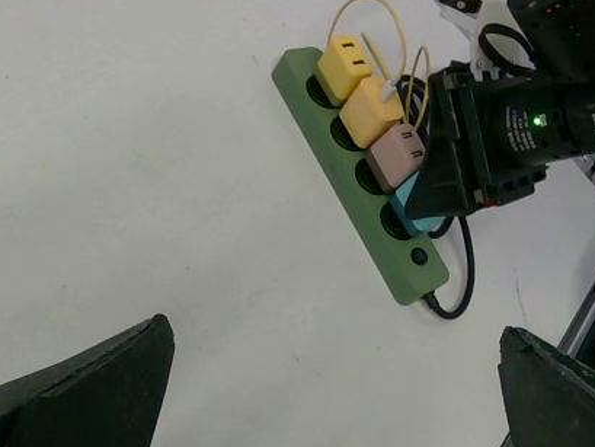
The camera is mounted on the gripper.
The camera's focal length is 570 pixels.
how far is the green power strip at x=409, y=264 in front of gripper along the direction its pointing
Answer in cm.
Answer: 23cm
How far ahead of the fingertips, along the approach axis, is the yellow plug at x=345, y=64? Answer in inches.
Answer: 14in
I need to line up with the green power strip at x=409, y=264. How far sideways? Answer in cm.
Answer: 5cm right
